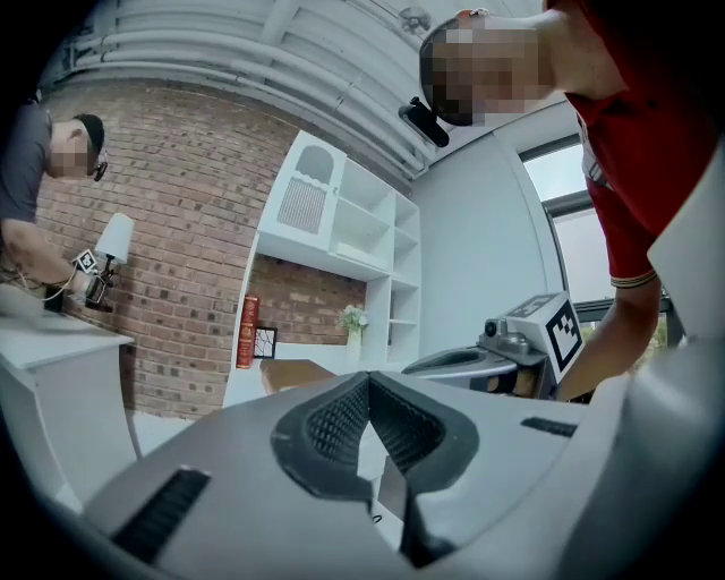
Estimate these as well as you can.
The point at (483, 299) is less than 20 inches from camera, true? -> No.
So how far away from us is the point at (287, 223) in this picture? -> 640 millimeters.
